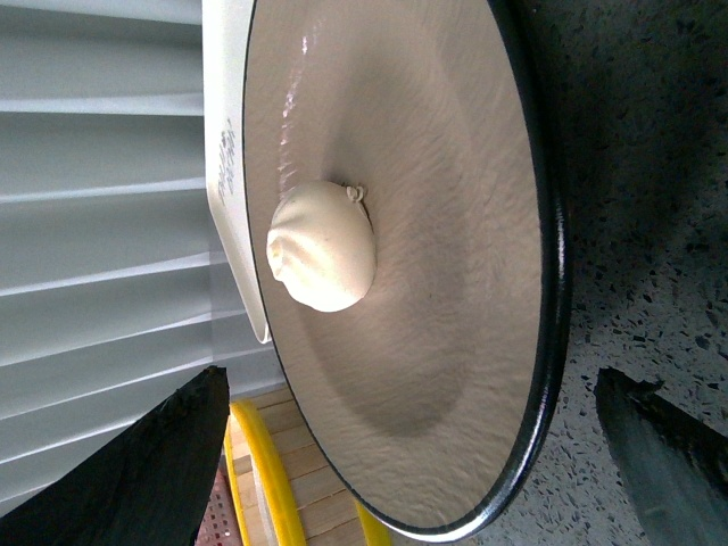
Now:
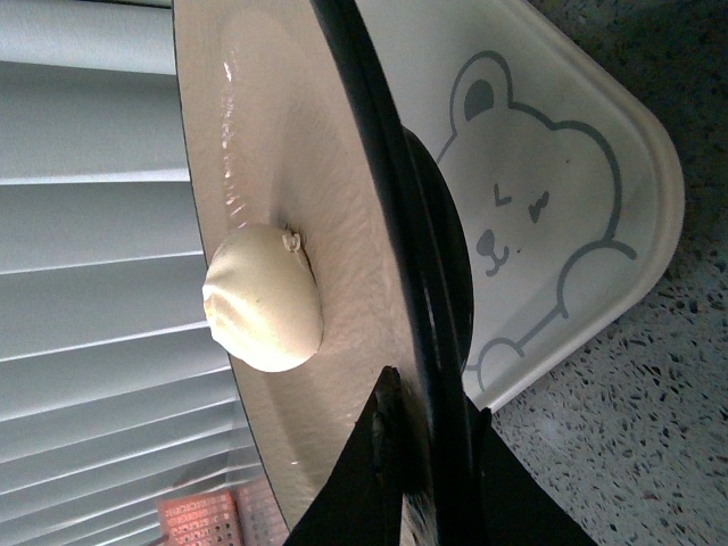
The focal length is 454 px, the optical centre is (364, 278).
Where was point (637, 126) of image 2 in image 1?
out of view
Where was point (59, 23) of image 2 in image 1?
out of view
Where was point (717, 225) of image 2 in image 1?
out of view
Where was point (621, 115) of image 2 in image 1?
out of view
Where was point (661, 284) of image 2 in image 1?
out of view
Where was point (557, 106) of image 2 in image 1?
out of view
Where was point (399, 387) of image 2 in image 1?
on the gripper
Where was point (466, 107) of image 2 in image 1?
out of view
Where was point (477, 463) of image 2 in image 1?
on the gripper
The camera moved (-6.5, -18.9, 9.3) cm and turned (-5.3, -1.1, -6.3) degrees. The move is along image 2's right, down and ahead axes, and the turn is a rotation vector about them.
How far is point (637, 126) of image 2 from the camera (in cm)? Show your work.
Same point in image 1: out of view, so can't triangulate
Estimated depth ≈ 10.9 cm
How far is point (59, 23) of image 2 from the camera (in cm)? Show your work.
Same point in image 1: out of view, so can't triangulate
Estimated depth ≈ 30.4 cm
